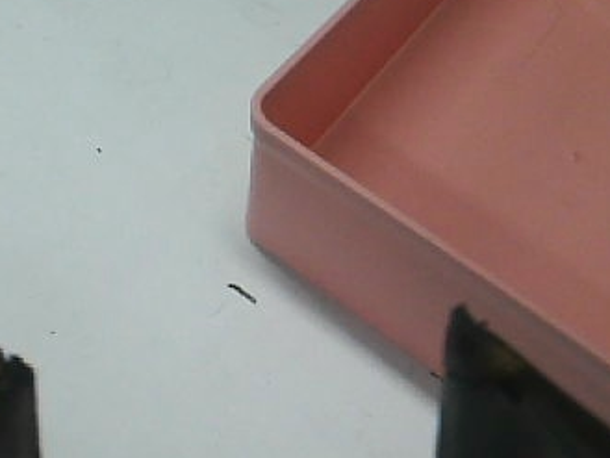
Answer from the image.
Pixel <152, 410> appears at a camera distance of 39.3 centimeters.
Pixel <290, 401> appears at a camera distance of 40.7 centimeters.
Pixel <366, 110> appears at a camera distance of 48.5 centimeters.
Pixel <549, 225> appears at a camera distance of 47.5 centimeters.
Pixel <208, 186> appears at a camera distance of 45.0 centimeters.
